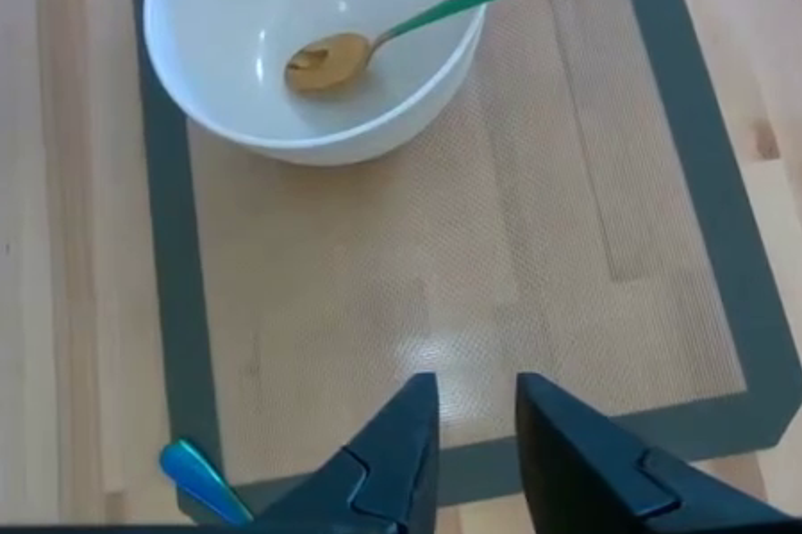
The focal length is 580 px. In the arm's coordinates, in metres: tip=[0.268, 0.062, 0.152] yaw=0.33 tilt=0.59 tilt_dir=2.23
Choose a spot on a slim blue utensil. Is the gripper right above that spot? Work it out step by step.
Slim blue utensil: pixel (183, 461)
Where the gripper would land: (532, 415)
Offset right in the picture ~ -0.168 m
Offset up in the picture ~ -0.023 m
Picture right, in the arm's axes = (cos(yaw), sin(yaw)) = (cos(0.33), sin(0.33)) = (0.946, 0.324)
Picture up, in the arm's axes = (-sin(yaw), cos(yaw)) = (-0.324, 0.946)
Move = offset right * picture right + offset up * picture up = -0.168 * (0.946, 0.324) + (-0.023) * (-0.324, 0.946) = (-0.151, -0.076) m
Target = tip + move = (0.268, 0.062) + (-0.151, -0.076) = (0.117, -0.014) m
Length of the move = sqrt((-0.151)**2 + (-0.076)**2) = 0.169 m
Lined up (within 0.02 m)? 0.169 >= 0.02, so no
